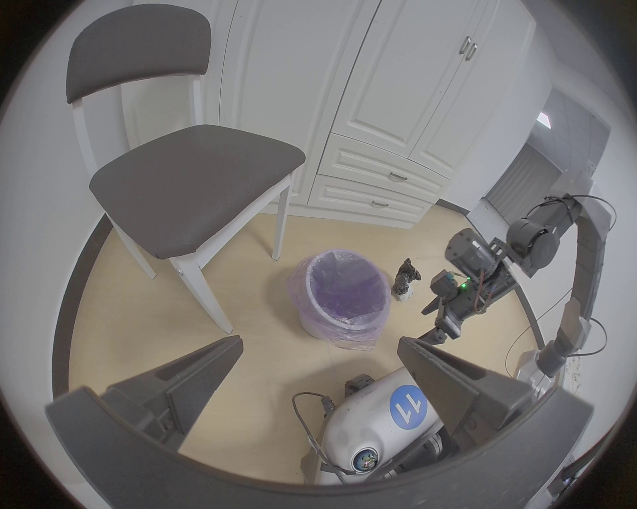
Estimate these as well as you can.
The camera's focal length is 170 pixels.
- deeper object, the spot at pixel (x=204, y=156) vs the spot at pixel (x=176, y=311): the spot at pixel (x=176, y=311)
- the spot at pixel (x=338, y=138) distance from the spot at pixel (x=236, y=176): 51.7 centimetres
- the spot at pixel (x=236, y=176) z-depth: 23.9 centimetres
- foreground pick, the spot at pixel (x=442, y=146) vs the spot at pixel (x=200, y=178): the spot at pixel (x=200, y=178)
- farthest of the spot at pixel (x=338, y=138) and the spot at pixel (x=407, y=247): the spot at pixel (x=407, y=247)
